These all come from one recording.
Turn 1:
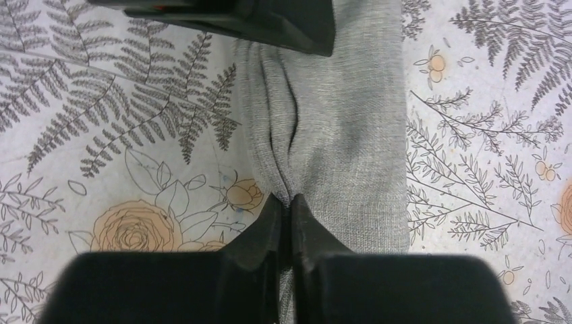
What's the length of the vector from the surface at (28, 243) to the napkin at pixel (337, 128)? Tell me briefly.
Roughly 0.154 m.
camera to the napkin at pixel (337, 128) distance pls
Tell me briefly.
About 0.153 m.
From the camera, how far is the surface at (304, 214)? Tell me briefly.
That's 0.113 m.
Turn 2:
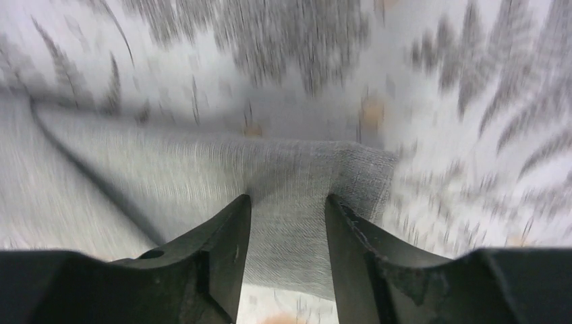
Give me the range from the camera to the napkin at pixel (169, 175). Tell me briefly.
I'd say 0.152 m.
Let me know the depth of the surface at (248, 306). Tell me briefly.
About 0.196 m from the camera.
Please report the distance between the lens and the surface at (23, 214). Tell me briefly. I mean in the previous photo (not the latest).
I'd estimate 0.128 m.
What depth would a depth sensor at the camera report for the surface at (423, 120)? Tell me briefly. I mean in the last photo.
Approximately 0.138 m.
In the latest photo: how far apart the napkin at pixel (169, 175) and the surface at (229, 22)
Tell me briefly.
About 0.082 m, straight-line.
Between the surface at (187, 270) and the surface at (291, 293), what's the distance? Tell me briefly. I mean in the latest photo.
Roughly 0.140 m in a straight line.
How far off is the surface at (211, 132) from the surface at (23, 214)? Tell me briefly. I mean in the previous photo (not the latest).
I get 0.090 m.
